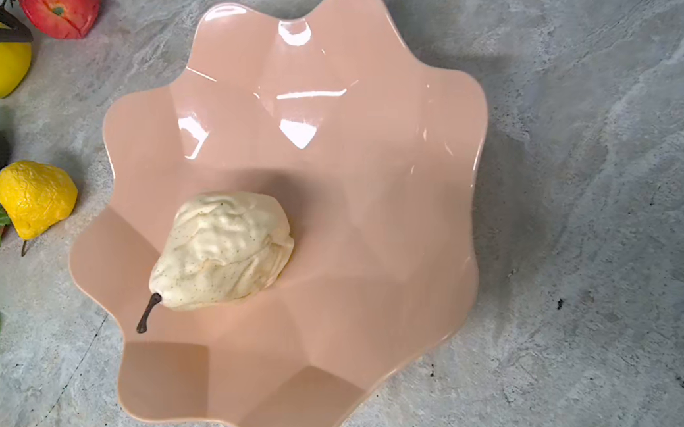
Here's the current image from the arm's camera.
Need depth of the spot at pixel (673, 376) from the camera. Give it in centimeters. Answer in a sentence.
Looking through the camera, the spot at pixel (673, 376) is about 22.7 centimeters away.

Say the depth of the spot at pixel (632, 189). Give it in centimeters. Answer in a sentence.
From the lens, the spot at pixel (632, 189) is about 25.3 centimeters away.

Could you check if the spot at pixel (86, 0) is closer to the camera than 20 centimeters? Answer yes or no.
No

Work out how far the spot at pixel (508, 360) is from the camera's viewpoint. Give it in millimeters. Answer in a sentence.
The z-distance from the camera to the spot at pixel (508, 360) is 247 millimeters.

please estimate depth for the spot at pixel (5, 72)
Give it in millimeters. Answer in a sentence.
From the viewpoint of this photo, the spot at pixel (5, 72) is 403 millimeters away.

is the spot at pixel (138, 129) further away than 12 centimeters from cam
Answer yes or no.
Yes

